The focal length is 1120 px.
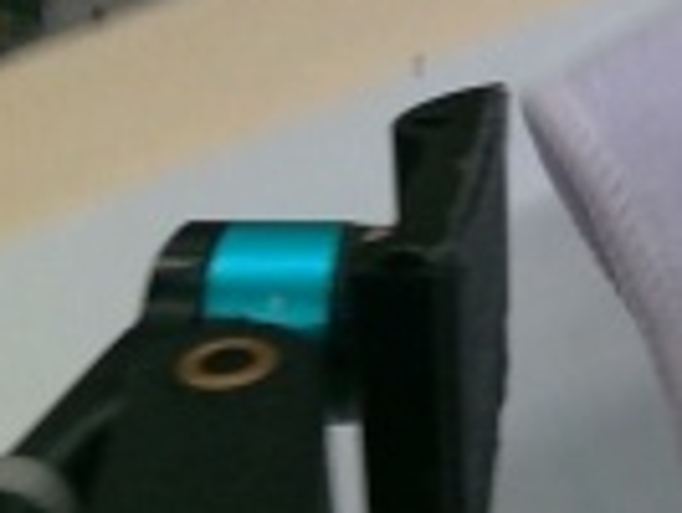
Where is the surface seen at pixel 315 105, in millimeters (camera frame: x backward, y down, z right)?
(-298, -40, -6)

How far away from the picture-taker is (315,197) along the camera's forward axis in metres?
0.28

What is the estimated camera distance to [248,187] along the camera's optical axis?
0.933 ft

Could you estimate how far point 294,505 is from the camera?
63 mm

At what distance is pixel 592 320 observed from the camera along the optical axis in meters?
0.24

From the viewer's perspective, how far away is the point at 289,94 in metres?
0.30

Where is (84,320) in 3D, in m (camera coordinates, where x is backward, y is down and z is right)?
(-0.277, 0.014, -0.057)

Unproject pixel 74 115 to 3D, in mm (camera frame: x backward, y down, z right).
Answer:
(-325, -40, -71)

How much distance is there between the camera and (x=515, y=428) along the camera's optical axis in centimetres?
23.4

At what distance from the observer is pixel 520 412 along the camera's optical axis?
23.5 centimetres

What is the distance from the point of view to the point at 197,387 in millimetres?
73

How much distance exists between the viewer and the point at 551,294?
0.25m
